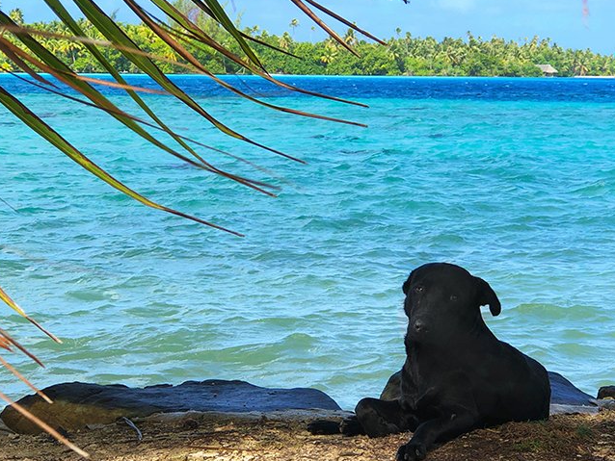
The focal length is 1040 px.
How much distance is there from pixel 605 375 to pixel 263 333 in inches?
79.8

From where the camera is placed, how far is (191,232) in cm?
1043

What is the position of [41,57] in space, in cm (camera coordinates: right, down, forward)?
(-29, -19, 113)

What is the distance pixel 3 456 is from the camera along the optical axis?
10.2 ft

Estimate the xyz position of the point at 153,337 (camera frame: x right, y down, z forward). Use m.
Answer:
(-0.93, 0.65, 6.29)

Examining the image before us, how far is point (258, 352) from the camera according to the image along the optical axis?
5.99 metres

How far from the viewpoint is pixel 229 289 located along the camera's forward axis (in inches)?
303

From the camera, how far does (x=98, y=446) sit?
3.21 meters

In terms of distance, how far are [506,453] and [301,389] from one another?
1.43 meters

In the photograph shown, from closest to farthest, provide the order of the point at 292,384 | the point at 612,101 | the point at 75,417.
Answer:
the point at 75,417 → the point at 292,384 → the point at 612,101

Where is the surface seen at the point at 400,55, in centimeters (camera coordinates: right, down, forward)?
(594, -1122, 6627)

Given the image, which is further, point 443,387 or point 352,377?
point 352,377

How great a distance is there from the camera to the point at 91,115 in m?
28.9

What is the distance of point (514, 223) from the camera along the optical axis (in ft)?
36.1

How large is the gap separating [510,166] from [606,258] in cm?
760

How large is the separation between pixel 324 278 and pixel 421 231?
270 centimetres

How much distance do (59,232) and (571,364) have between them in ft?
20.3

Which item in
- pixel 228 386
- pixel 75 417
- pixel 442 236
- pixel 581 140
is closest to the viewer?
pixel 75 417

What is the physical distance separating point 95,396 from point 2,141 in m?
19.2

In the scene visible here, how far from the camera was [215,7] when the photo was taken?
142cm

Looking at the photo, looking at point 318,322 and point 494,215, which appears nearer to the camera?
point 318,322

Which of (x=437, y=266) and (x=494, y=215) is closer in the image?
(x=437, y=266)

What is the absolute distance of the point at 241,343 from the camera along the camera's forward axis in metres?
6.18
